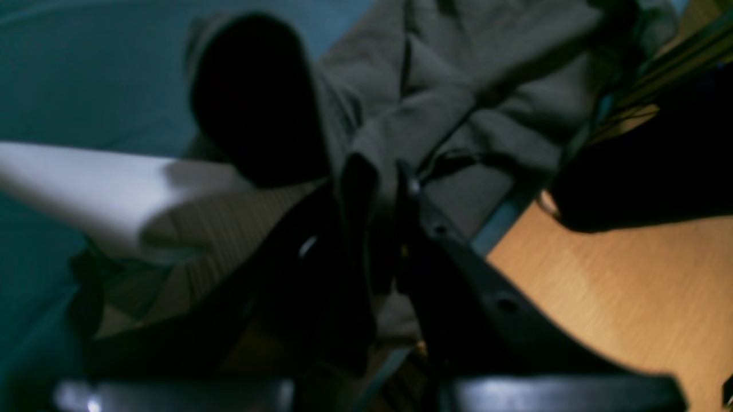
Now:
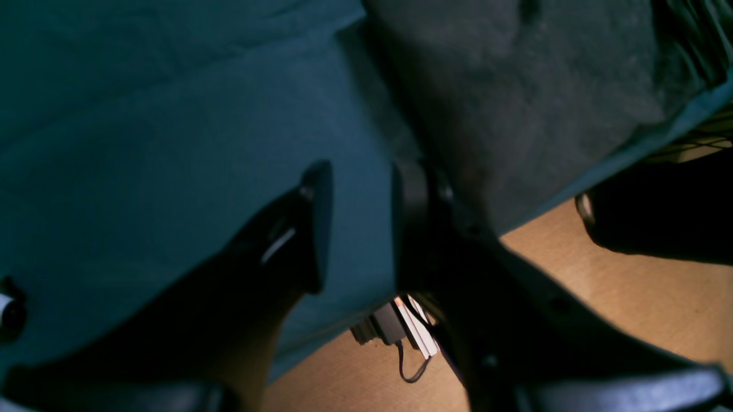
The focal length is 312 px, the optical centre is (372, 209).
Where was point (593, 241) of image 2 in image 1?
[568, 231]
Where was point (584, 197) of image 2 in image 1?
[543, 194]
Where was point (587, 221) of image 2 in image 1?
[554, 215]
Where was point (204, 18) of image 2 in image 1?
[25, 258]
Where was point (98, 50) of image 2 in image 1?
out of view
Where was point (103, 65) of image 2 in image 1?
out of view
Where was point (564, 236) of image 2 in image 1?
[539, 238]
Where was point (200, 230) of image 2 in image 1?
out of view
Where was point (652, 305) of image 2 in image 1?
[649, 273]
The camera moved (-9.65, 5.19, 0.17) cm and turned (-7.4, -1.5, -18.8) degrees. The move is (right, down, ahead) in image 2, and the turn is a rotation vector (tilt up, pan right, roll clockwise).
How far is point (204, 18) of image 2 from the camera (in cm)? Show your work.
In image 1: (25, 258)
Lens distortion: too large to triangulate
Depth: about 18.2 cm
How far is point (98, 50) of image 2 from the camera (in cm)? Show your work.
In image 1: out of view, so can't triangulate
Depth: about 17.5 cm
